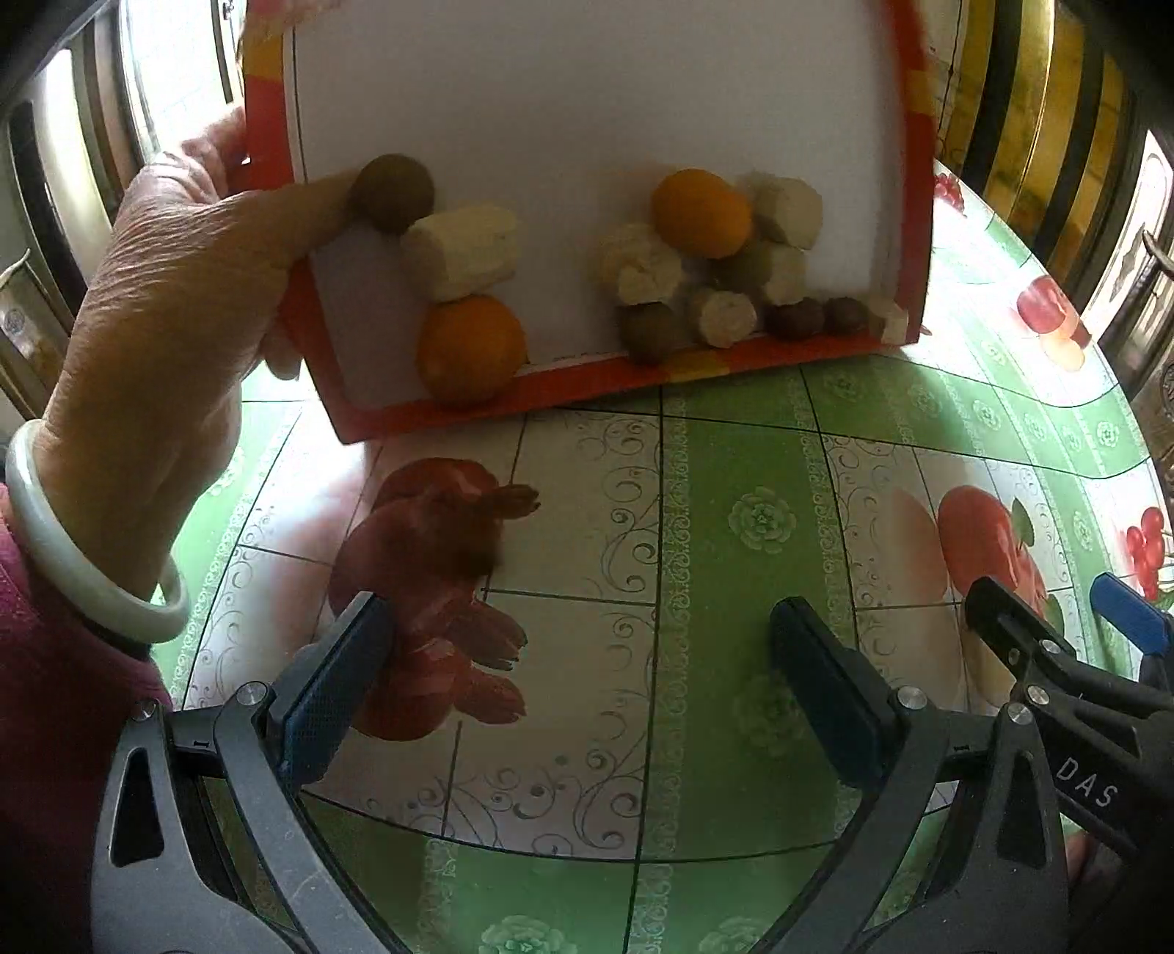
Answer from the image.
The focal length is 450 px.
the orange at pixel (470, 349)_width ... 0.034 m
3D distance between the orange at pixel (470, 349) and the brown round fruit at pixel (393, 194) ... 0.053 m
